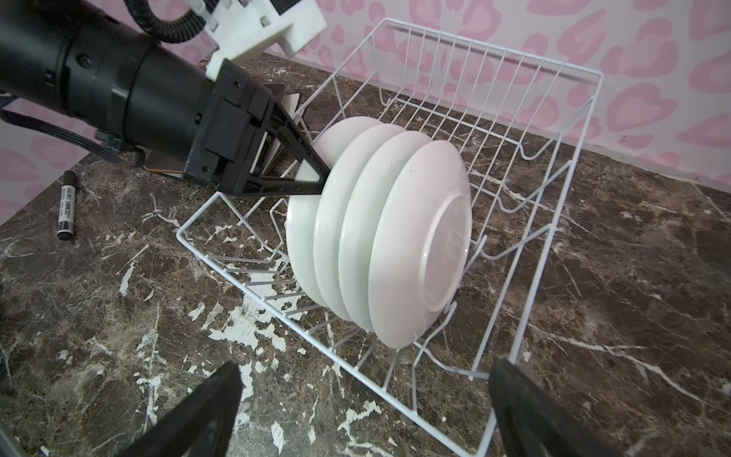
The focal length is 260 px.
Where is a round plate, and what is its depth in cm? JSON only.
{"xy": [425, 224], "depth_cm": 20.1}
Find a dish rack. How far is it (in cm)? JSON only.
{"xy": [463, 89], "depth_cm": 48.4}
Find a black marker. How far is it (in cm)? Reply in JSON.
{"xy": [64, 232], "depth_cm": 40.4}
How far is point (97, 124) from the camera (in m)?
0.141
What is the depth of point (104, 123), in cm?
13.9
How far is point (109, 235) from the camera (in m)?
0.413
